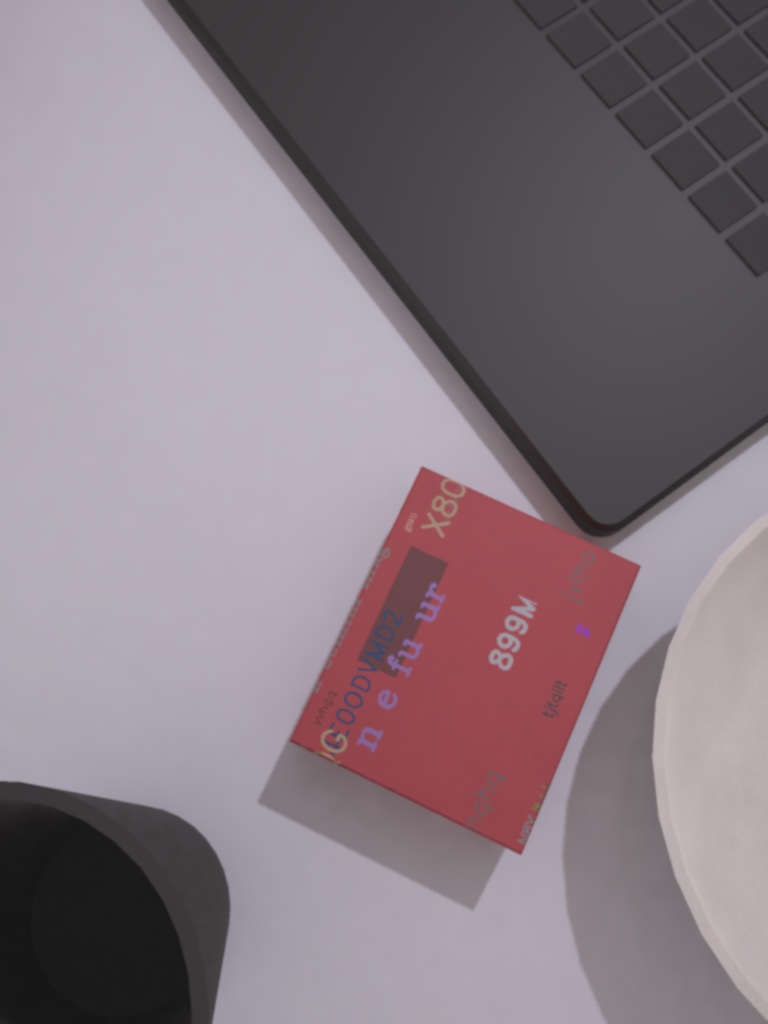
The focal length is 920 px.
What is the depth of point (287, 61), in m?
0.315
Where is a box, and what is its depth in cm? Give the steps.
Location: (468, 658)
Edge pixels: (405, 797), (535, 518)
Apparent size = √((535 − 405)² + (797 − 518)²) = 308 px
Physical size ≈ 8.5 cm
Depth = focal length × physical size ÷ apparent size = 920 × 8.5 ÷ 308 = 25.4 cm
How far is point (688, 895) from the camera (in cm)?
22.8
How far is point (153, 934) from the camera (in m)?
0.259
